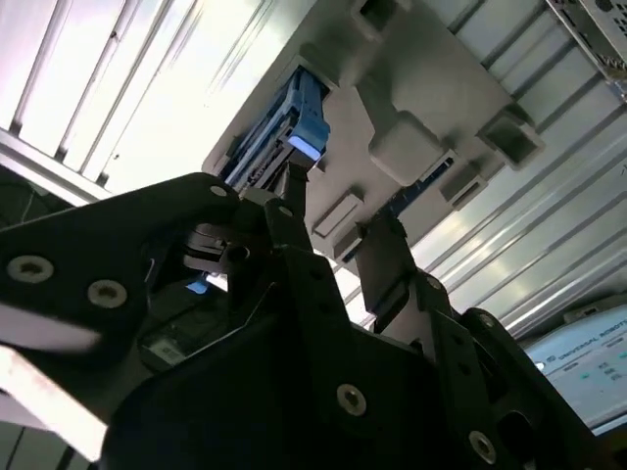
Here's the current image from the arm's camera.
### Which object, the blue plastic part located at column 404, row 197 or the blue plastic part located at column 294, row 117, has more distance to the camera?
The more distant is the blue plastic part located at column 404, row 197.

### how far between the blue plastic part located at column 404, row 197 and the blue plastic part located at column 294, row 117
I'd say 18.4 centimeters.

